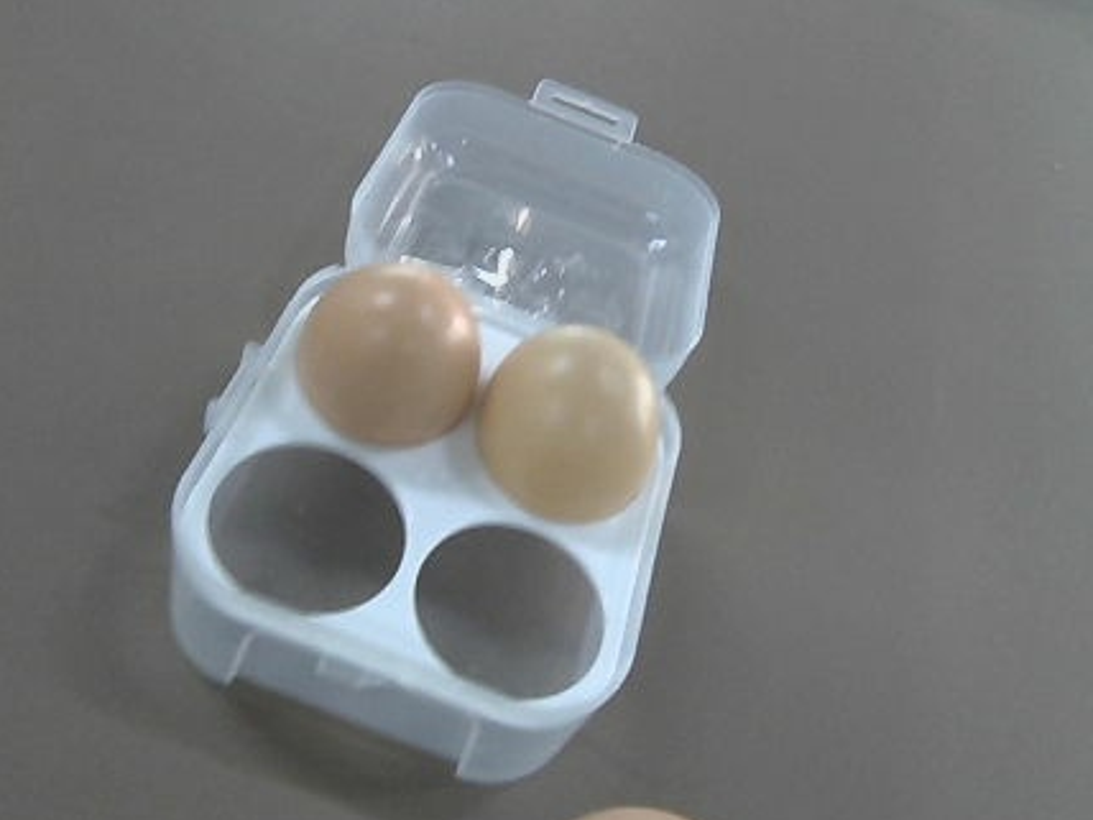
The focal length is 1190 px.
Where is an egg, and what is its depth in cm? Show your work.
Pixel: (386, 364)
Endpoints: (297, 355), (478, 355)
Size in pixels = 478 - 297 = 181 px
Real size ~ 4.1 cm
Depth = focal length * real size / size in pixels = 1190 * 4.1 / 181 = 27.0 cm
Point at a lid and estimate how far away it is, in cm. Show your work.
Pixel: (557, 218)
Endpoints: (384, 146), (711, 272)
Size in pixels = sqrt((711 - 384)**2 + (272 - 146)**2) = 350 px
Real size ~ 10.4 cm
Depth = focal length * real size / size in pixels = 1190 * 10.4 / 350 = 35.4 cm
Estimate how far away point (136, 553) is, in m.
0.268
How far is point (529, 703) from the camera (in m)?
0.238
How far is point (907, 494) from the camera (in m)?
0.357
